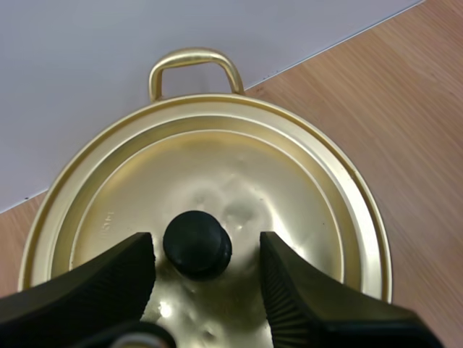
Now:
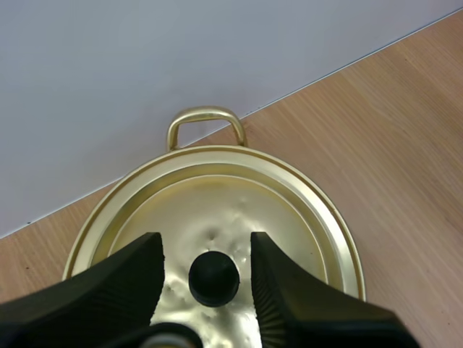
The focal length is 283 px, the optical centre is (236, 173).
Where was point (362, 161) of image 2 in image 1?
[398, 128]
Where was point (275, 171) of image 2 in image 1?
[283, 125]
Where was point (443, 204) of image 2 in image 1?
out of view
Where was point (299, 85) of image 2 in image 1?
[320, 45]
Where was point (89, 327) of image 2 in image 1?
on the gripper
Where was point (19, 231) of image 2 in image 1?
[17, 206]
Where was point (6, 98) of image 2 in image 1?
out of view
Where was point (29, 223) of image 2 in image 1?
[27, 199]
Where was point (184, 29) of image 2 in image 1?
out of view
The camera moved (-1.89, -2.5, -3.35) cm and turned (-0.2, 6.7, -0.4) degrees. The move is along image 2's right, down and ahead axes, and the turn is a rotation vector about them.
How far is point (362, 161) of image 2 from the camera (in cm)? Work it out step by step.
Same point in image 1: (398, 128)
Lens distortion: small
Corrected for the turn = (398, 128) rotated by (0.2, -6.7, 0.4) degrees = (357, 131)
Parallax in y = 131 - 161 = -30 px
Pixels from centre = 131 - 173 = -42 px
Depth = (focal length * move down - pixels from centre * move ahead) / parallax = (283 * (-2.5) - (-42) * (-3.35)) / (-30) = (-707.5 - 140.7) / (-30) = -848.2 / (-30) = 28.3 cm
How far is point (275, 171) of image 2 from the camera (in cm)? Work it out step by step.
Same point in image 1: (283, 125)
Lens distortion: small
Corrected for the turn = (283, 125) rotated by (0.2, -6.7, 0.4) degrees = (250, 125)
Parallax in y = 125 - 171 = -46 px
Pixels from centre = 125 - 173 = -48 px
Depth = (focal length * move down - pixels from centre * move ahead) / parallax = (283 * (-2.5) - (-48) * (-3.35)) / (-46) = (-707.5 - 160.8) / (-46) = -868.3 / (-46) = 18.9 cm
